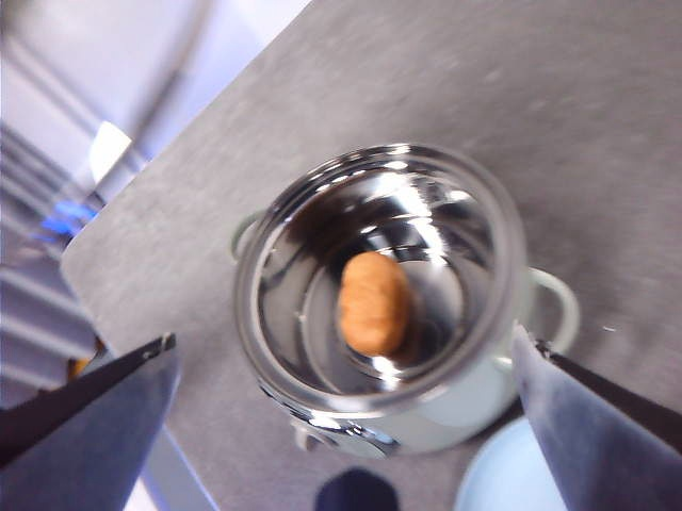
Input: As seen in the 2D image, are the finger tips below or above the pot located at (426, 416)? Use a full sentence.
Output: In the 2D image, the finger tips are above the pot located at (426, 416).
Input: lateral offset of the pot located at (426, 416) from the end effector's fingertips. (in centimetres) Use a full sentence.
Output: I need to move sideways to line up with the pot located at (426, 416), and the move is 5.3 centimetres right.
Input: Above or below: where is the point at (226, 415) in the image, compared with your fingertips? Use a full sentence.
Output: In the image, the point at (226, 415) is below the fingertips.
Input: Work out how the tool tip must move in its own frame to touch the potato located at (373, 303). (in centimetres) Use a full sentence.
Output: The fingertips will meet the potato located at (373, 303) after a gripper-frame move of 2.0 centimetres right, 10.4 centimetres down and 22.9 centimetres forward.
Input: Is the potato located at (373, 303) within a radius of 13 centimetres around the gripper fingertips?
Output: No
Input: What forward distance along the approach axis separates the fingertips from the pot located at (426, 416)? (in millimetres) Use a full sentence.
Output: Counting only the direction the gripper points, the pot located at (426, 416) is ahead of the jaw tips by 149 millimetres.
